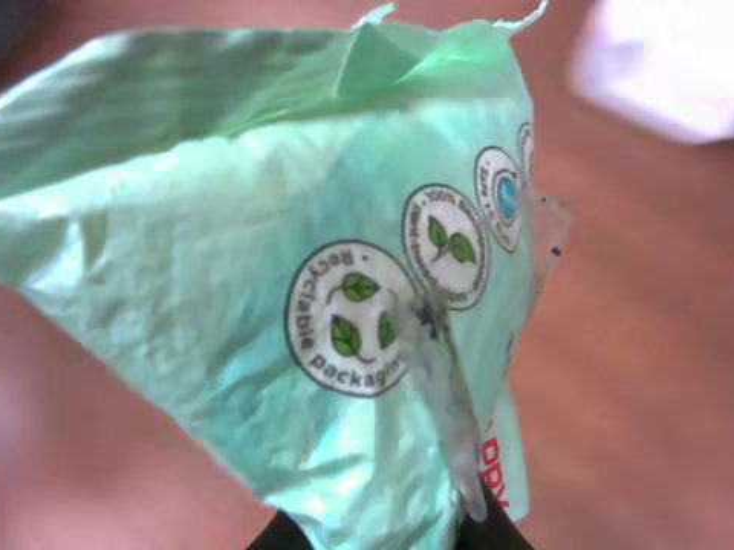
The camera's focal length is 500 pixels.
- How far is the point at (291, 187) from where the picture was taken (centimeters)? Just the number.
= 7.3
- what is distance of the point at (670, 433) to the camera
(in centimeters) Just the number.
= 24.1
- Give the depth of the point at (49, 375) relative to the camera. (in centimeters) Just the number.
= 31.4
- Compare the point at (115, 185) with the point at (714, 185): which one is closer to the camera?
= point at (115, 185)
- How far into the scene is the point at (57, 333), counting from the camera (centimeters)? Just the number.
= 32.0
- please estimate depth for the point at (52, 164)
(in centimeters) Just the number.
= 7.1
